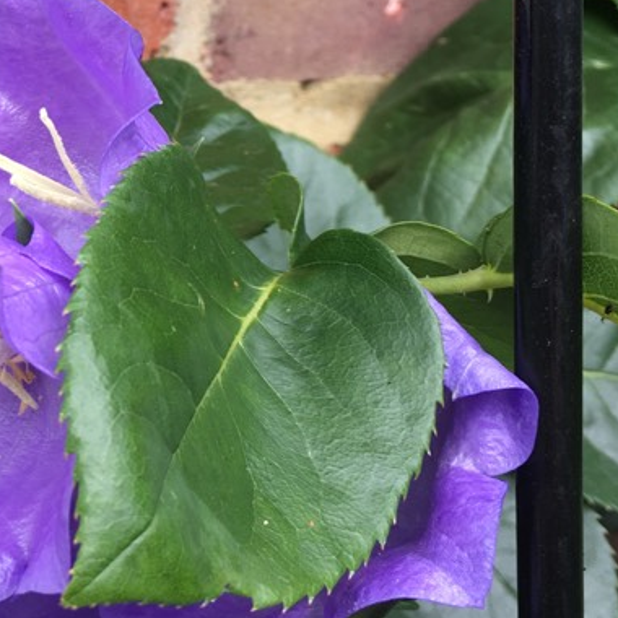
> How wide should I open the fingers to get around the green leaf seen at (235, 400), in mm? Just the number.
62
